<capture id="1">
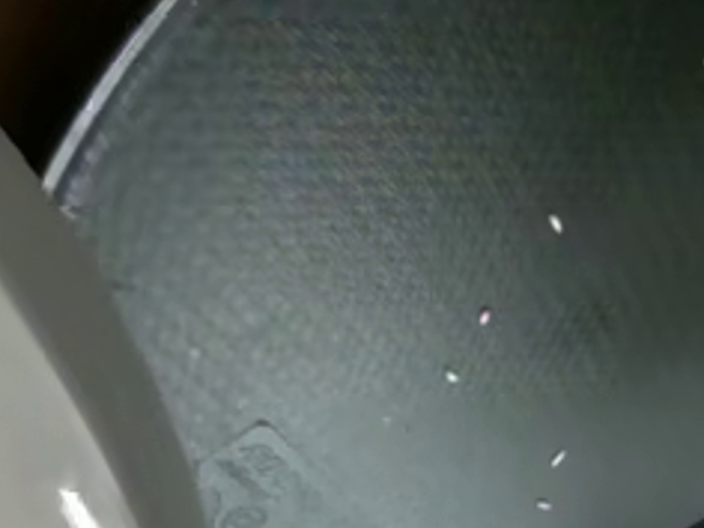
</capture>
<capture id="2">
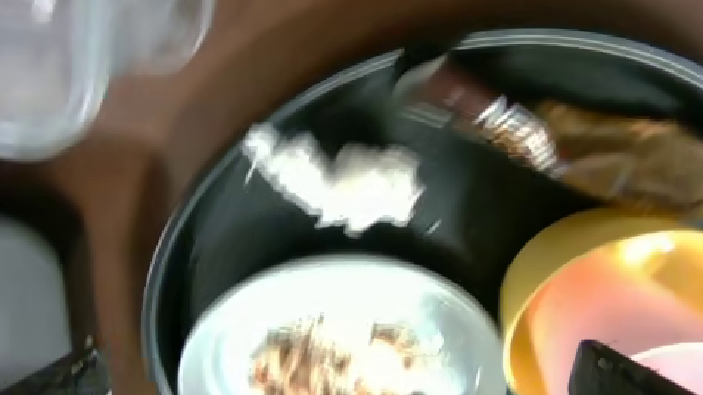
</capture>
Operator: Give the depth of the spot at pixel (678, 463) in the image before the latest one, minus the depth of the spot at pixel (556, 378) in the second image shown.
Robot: 167mm.
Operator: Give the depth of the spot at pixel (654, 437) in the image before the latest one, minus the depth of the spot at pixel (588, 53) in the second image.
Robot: 154mm.
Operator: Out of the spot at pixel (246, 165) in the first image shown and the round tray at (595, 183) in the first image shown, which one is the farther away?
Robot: The round tray at (595, 183) in the first image shown.
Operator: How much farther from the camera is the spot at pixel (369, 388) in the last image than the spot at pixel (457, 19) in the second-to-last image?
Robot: 64mm.
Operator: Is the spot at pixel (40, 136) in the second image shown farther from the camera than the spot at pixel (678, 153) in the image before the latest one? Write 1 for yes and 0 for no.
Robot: 0
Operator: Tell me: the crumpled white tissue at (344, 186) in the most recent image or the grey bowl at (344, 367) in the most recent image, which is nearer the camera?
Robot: The crumpled white tissue.
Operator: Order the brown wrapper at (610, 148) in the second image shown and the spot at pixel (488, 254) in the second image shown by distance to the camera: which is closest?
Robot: The brown wrapper at (610, 148) in the second image shown.
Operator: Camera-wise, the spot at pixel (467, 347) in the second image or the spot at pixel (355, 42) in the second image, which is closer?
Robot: The spot at pixel (355, 42) in the second image.
